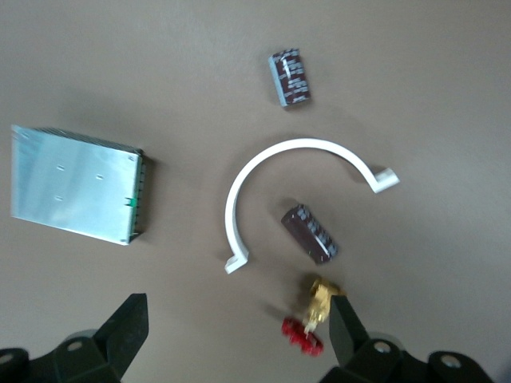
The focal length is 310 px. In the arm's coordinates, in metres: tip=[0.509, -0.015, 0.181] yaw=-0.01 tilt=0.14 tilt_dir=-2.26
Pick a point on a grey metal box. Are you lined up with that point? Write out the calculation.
Grey metal box: at (76, 183)
Where the gripper would land: (262, 220)
Gap right in the picture ≈ -0.185 m
Gap up in the picture ≈ 0.046 m
Picture right, in the arm's axes = (cos(yaw), sin(yaw)) = (cos(-0.01), sin(-0.01)) = (1.000, -0.010)
Picture up, in the arm's axes = (-sin(yaw), cos(yaw)) = (0.010, 1.000)
Move = gap right · picture right + gap up · picture up = -0.185 · (1.000, -0.010) + 0.046 · (0.010, 1.000) = (-0.185, 0.048) m
New position = tip + move = (0.509, -0.015) + (-0.185, 0.048) = (0.324, 0.033) m
Length of the move = √((-0.185)² + 0.048²) = 0.191 m
Lined up (within 0.02 m)? 0.191 ≥ 0.02, so no
